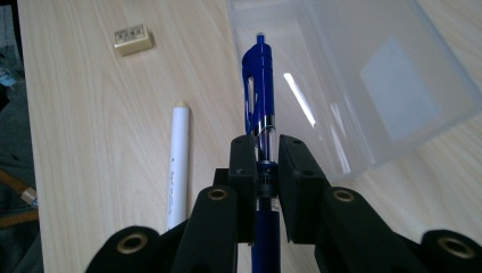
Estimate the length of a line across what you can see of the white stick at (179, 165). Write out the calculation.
Real size ≈ 1.3 cm
Endpoints: (170, 165), (188, 166)
Size in the image = √((188 - 170)² + (166 - 165)²) = 18 px
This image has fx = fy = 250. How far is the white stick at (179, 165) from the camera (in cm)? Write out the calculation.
Distance = focal length × real size / size in the image = 250 × 1.3 / 18 = 18.1 cm
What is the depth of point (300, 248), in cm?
15.8
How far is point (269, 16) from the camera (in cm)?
25.2
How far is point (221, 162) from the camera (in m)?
0.186
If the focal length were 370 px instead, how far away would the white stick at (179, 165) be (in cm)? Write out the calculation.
Distance = focal length × real size / size in the image = 370 × 1.3 / 18 = 26.7 cm
